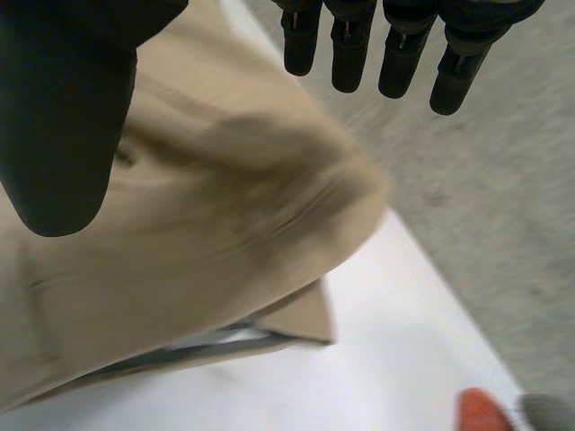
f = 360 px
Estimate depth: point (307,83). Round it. The depth is 72 centimetres.
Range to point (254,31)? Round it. 73 centimetres.
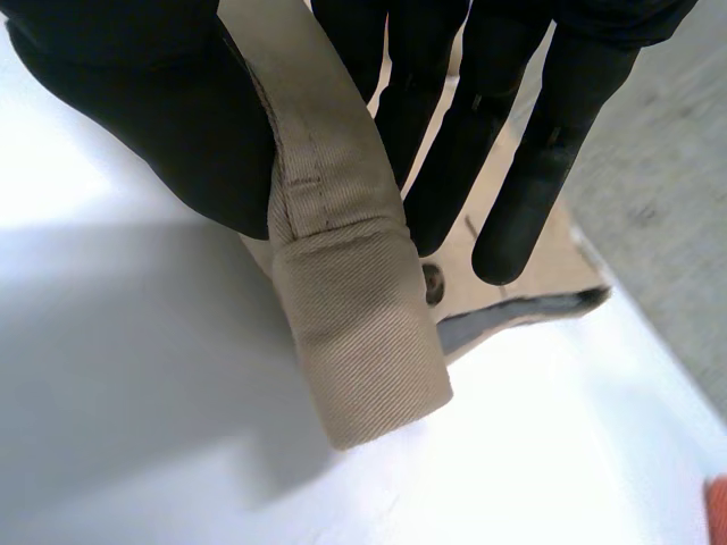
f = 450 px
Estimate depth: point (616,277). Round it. The depth is 57 centimetres.
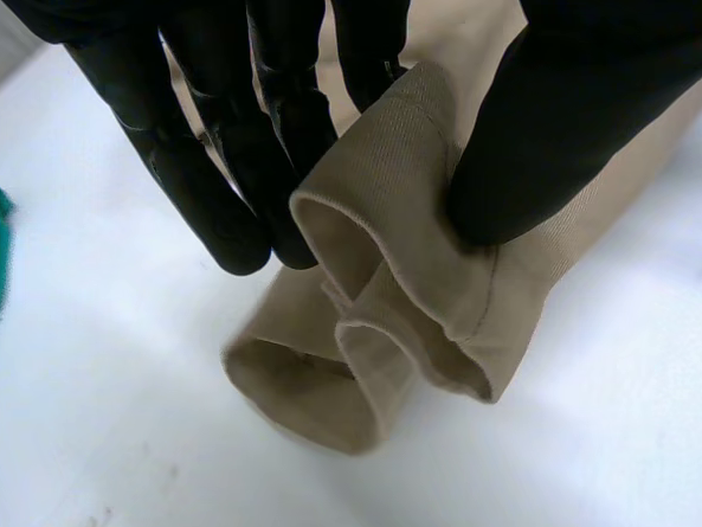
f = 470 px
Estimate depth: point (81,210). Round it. The depth is 38 centimetres.
